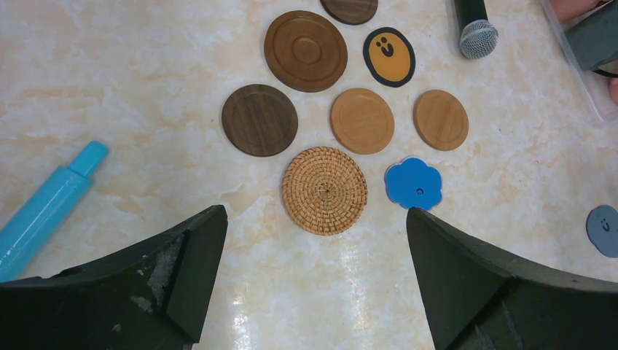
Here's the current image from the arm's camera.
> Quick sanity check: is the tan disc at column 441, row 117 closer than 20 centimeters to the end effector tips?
No.
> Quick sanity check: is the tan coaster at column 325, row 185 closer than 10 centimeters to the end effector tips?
No.
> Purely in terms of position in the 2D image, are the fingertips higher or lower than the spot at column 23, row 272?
Higher.
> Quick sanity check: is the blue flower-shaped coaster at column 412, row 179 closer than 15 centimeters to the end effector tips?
No.
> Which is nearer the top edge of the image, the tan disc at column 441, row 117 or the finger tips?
The tan disc at column 441, row 117.
